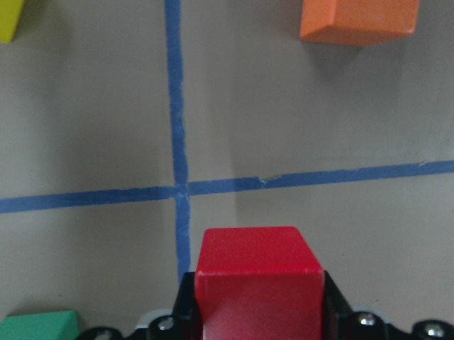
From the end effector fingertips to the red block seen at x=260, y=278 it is 2.7 centimeters.
